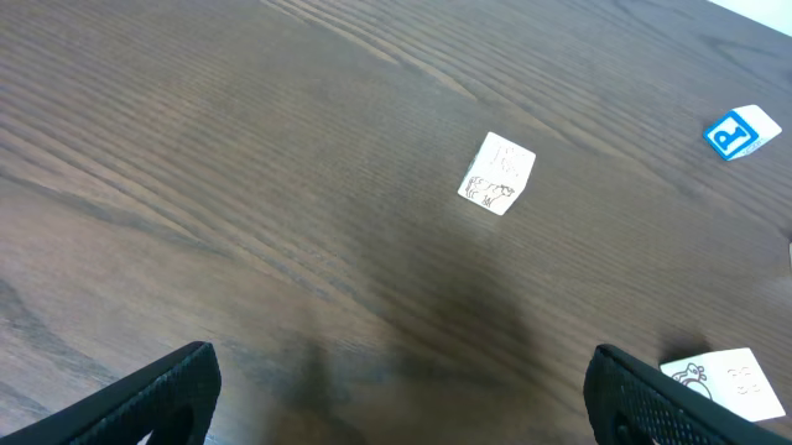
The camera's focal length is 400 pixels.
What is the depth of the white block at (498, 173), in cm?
22.5
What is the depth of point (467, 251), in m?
0.223
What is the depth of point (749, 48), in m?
0.431
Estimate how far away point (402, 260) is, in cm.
21.2
